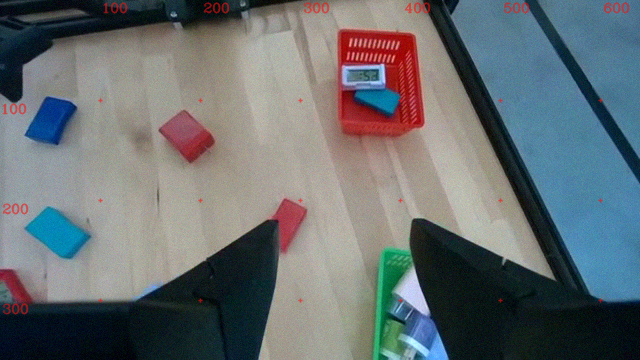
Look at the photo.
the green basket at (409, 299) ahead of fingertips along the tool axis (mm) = 188
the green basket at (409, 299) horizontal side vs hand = right
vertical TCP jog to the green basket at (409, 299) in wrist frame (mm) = down: 192
